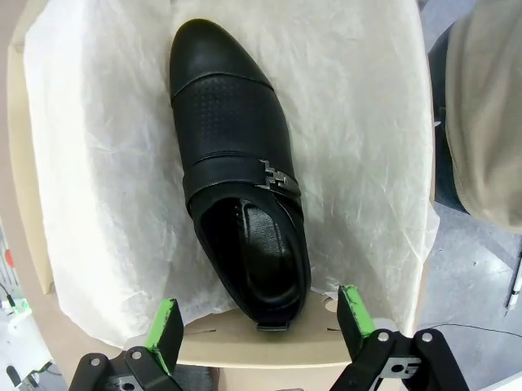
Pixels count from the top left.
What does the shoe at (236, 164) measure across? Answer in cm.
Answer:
8.0
